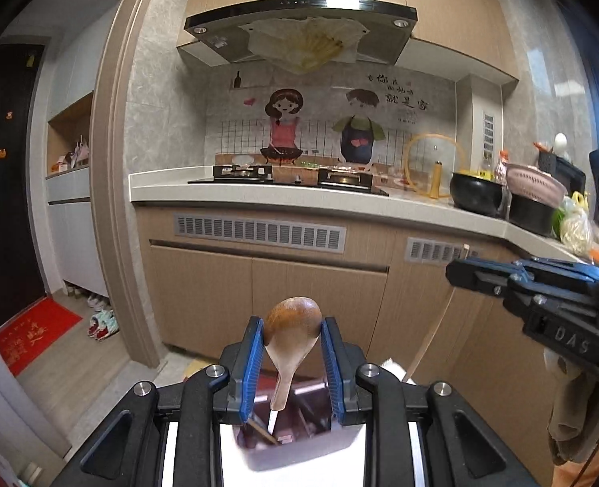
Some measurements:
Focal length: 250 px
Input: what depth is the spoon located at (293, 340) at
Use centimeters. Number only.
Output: 11.6
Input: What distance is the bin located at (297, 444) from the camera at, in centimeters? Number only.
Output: 23.1
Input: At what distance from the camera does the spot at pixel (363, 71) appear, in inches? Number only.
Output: 40.7
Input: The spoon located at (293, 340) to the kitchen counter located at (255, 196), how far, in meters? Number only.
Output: 0.636
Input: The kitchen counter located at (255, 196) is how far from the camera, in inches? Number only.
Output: 28.0
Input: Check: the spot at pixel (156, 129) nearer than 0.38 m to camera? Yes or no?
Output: No
